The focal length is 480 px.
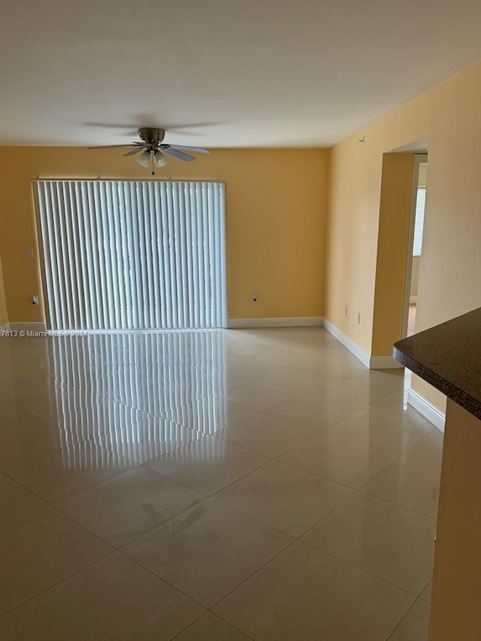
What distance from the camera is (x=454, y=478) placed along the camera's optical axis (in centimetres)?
133

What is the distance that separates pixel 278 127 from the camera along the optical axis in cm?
491

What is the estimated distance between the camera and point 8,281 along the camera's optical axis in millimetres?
6517

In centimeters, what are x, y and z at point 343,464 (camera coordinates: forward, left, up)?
(294, -64, -89)

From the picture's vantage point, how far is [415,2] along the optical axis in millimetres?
2127

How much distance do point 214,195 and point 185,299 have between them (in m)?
1.45

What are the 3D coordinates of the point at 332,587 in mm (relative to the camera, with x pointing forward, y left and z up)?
(1923, -377, -1091)

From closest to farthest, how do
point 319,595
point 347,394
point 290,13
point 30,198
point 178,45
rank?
point 319,595
point 290,13
point 178,45
point 347,394
point 30,198

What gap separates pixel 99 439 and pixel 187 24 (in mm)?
2589

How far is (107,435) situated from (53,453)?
399 mm

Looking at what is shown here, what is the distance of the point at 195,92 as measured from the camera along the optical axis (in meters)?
3.58

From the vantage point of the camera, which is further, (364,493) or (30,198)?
(30,198)

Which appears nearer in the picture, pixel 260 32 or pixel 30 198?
pixel 260 32

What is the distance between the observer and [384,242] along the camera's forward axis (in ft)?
15.2

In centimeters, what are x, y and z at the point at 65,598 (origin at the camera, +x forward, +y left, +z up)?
(190, 70, -111)

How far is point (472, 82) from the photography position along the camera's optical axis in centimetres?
304

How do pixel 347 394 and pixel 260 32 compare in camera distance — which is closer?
pixel 260 32

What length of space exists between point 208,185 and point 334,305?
7.59 feet

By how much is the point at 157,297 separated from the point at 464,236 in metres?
4.34

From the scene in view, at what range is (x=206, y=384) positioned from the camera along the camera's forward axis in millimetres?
4481

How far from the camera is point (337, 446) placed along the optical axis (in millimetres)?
3179

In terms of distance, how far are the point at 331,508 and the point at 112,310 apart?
481cm

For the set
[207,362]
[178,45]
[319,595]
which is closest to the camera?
[319,595]
